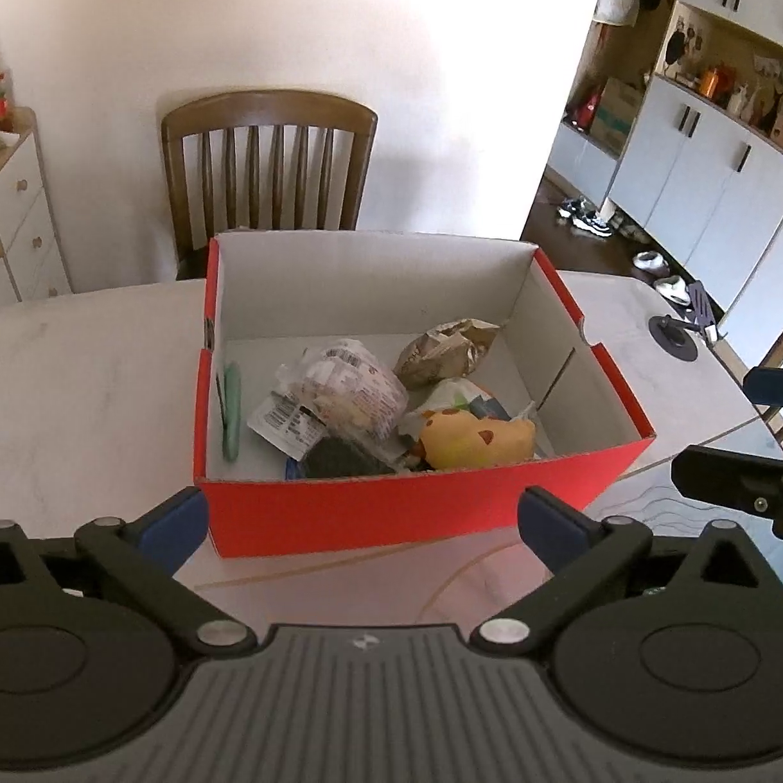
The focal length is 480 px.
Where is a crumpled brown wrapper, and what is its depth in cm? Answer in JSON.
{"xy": [449, 349], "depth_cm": 37.7}
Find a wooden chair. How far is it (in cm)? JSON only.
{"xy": [270, 108], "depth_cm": 90.9}
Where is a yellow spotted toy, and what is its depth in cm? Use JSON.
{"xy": [471, 439], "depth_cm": 29.3}
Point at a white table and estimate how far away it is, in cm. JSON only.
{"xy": [35, 385], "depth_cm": 36.7}
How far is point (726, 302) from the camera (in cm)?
179.6
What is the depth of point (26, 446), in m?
0.326
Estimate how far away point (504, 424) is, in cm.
29.9
